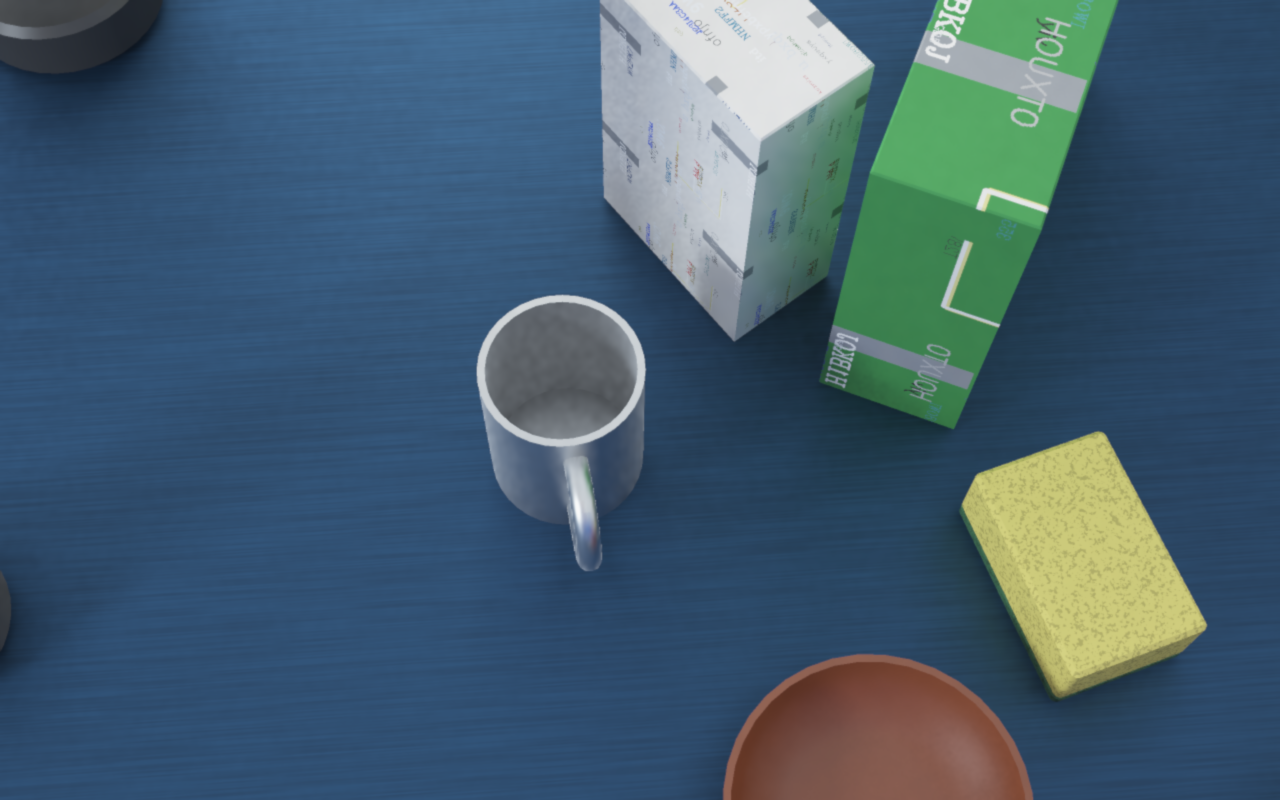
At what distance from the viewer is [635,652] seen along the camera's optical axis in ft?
2.30

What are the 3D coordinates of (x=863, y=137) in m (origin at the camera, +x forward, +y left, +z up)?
(0.813, -0.109, 0.128)

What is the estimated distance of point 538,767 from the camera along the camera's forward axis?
0.68m

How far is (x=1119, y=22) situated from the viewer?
33.22 inches

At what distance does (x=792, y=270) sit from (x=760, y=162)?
119mm

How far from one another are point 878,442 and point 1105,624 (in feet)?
0.43

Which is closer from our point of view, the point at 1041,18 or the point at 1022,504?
the point at 1041,18

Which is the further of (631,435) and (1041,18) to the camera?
(631,435)

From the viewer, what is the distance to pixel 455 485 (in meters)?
0.73

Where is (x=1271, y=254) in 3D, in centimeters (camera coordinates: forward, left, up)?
(78.7, -29.8, 6.9)

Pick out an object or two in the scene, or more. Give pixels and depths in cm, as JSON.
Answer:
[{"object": "mug", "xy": [564, 395], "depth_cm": 74.8}, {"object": "box", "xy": [960, 197], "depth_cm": 59.4}]

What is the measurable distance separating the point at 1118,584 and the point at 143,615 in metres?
0.41

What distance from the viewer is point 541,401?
747mm

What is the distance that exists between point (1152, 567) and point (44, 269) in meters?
0.51

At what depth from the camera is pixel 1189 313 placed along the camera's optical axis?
0.77 metres

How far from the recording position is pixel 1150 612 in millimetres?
671

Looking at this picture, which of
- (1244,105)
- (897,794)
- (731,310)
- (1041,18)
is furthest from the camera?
(1244,105)

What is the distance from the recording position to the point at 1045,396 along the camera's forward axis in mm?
755
